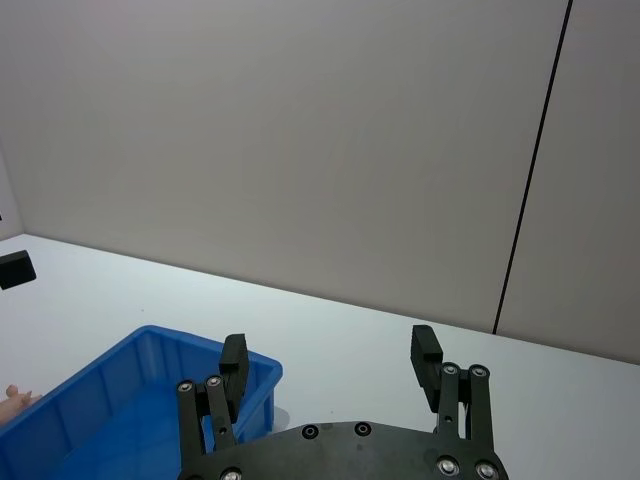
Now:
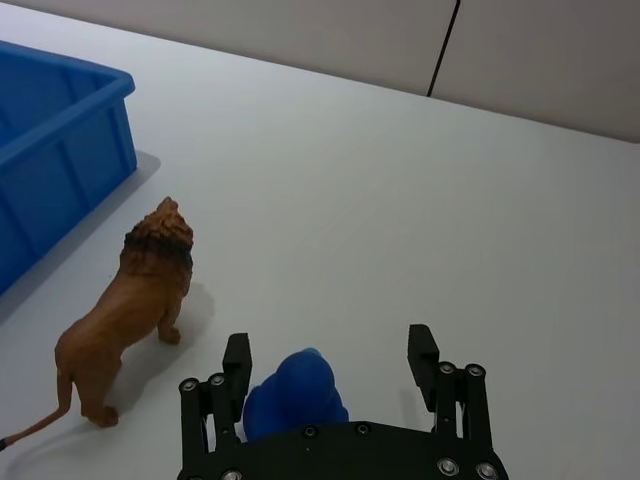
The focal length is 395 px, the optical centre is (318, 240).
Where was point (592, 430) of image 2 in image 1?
out of view
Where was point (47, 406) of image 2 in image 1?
out of view
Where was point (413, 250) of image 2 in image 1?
out of view
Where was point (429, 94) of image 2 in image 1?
[494, 331]
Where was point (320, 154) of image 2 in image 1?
[411, 404]
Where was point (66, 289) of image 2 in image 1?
out of view
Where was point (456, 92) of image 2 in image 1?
[519, 330]
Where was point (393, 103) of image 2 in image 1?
[466, 346]
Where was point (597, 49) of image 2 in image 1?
[637, 302]
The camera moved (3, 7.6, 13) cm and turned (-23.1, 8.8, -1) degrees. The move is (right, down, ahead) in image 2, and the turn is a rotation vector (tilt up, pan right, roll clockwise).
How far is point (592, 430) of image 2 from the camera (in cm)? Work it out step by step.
Same point in image 1: out of view, so can't triangulate
Depth ~ 20.9 cm
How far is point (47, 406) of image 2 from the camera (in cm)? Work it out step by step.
Same point in image 1: out of view, so can't triangulate
Depth ~ 18.5 cm
